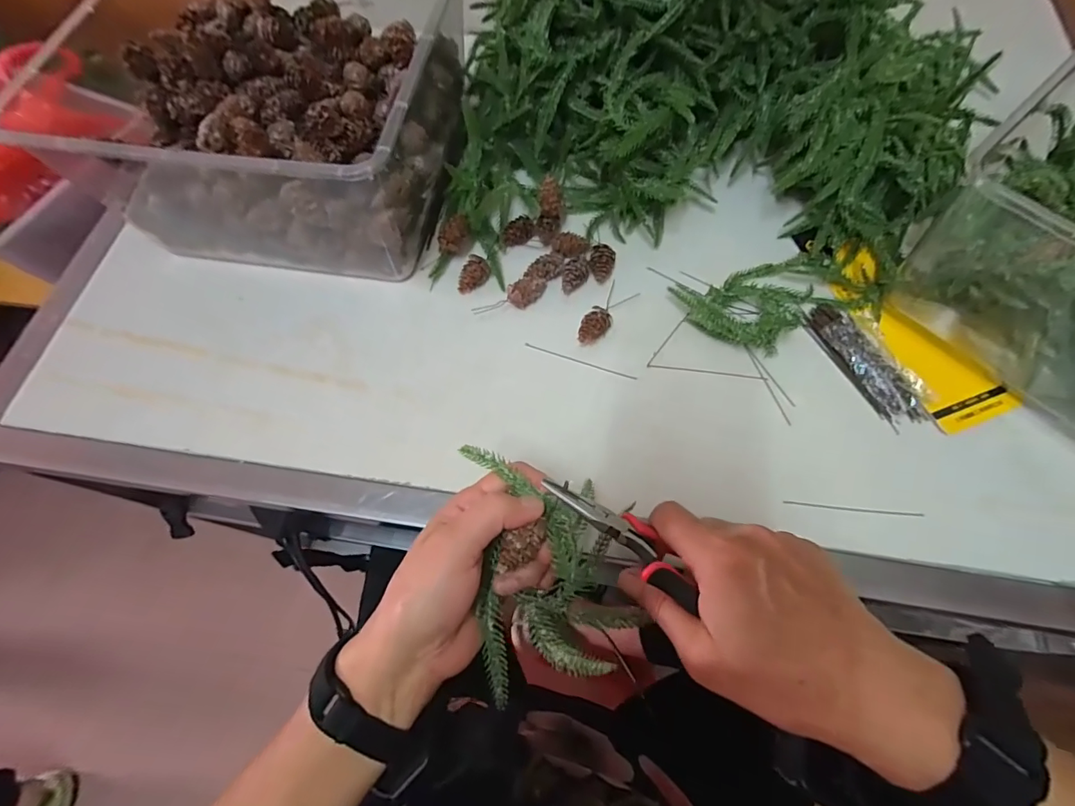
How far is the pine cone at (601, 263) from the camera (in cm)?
44.6
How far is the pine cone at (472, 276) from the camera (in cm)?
44.1
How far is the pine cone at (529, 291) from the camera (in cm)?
43.7
